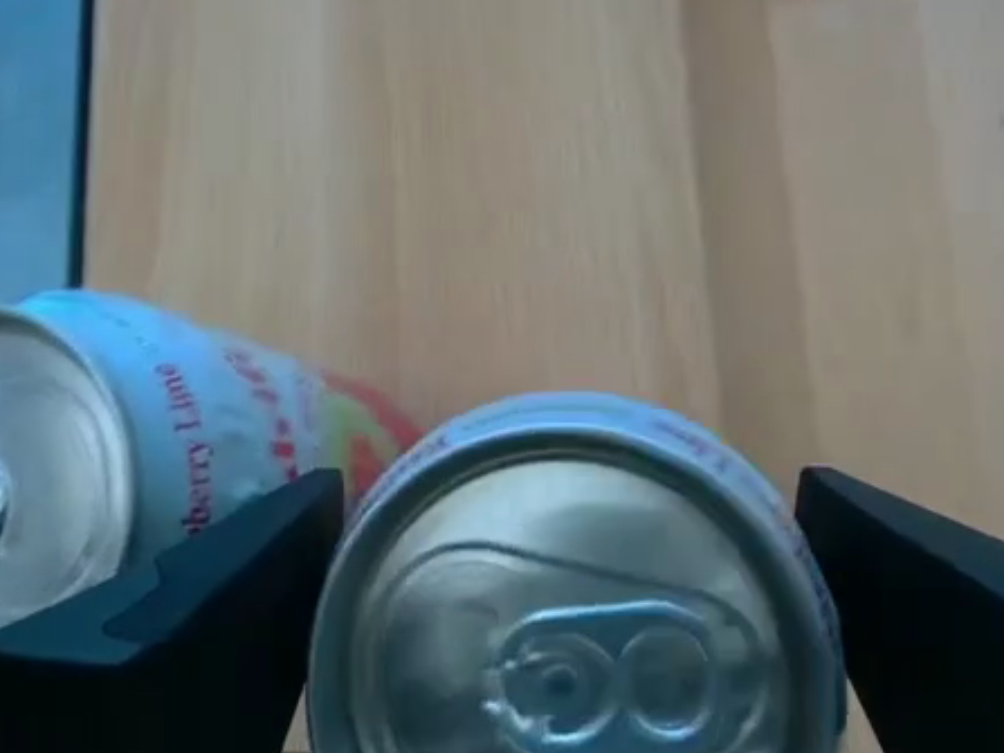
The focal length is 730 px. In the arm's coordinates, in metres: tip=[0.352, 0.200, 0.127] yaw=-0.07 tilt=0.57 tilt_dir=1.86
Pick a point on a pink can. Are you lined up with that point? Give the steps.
Pink can: at (569, 632)
Where the gripper would land: (561, 498)
Gap right in the image ≈ 0.005 m
Gap up in the image ≈ -0.015 m
Image right, in the arm's axes = (cos(yaw), sin(yaw)) = (cos(-0.07), sin(-0.07)) = (0.998, -0.070)
Image up, in the arm's axes = (-sin(yaw), cos(yaw)) = (0.070, 0.998)
Move = gap right × image right + gap up × image up = 0.005 × (0.998, -0.070) + (-0.015) × (0.070, 0.998) = (0.004, -0.015) m
Target = tip + move = (0.352, 0.200) + (0.004, -0.015) = (0.356, 0.185) m
Distance to move = √(0.004² + (-0.015)²) = 0.016 m
Lined up (within 0.02 m)? 0.016 < 0.02, so yes
